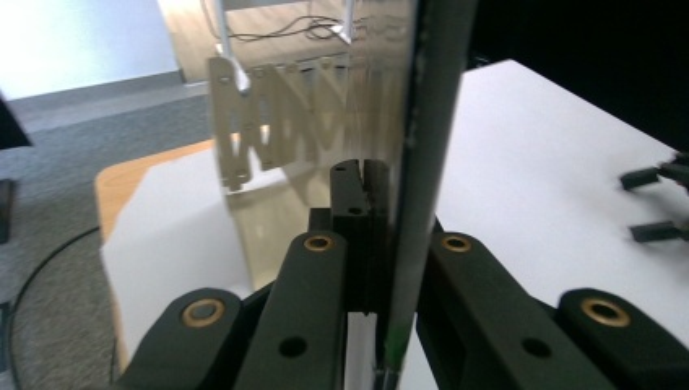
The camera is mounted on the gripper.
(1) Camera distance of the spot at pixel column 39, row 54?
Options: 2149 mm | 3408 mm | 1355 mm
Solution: 1355 mm
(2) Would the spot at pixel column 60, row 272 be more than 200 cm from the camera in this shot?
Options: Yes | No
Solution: No
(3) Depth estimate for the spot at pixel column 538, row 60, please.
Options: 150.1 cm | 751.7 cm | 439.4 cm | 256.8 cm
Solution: 150.1 cm
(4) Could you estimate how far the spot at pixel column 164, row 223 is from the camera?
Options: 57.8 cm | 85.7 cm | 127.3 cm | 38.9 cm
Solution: 38.9 cm
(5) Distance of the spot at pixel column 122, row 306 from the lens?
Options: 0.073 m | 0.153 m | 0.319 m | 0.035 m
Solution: 0.319 m
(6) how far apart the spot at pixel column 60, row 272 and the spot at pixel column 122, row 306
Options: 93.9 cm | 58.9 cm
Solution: 93.9 cm
